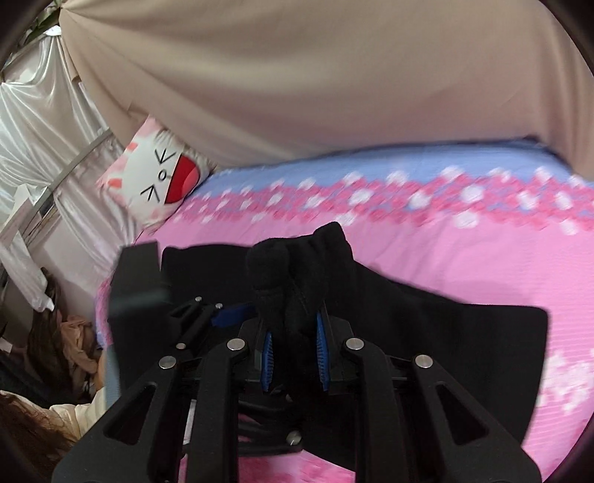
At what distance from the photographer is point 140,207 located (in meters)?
0.695

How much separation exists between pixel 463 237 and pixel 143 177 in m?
0.894

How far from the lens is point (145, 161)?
644mm

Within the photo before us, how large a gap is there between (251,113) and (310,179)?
0.631ft

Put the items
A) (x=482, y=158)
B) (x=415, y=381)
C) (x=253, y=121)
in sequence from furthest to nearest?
(x=253, y=121) > (x=482, y=158) > (x=415, y=381)

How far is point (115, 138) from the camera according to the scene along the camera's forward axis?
0.653 m

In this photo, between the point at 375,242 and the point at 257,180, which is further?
the point at 257,180

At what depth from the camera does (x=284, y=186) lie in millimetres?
518

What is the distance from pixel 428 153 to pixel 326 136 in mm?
207

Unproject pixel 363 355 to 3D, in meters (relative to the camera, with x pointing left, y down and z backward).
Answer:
(-0.023, 0.038, -0.070)

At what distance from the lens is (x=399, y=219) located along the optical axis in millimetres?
320

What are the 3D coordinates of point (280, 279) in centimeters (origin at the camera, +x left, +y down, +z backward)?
(0.7, 1.6, -10.5)

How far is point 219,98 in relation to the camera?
15.44 inches

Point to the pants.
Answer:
(293, 268)

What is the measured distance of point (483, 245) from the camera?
0.745 feet

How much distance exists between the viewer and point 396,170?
15.22 inches

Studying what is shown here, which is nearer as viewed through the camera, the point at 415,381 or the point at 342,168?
the point at 415,381

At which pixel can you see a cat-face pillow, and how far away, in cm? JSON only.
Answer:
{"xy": [156, 175], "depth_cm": 67.8}

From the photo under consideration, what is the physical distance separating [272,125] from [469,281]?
1.455 feet
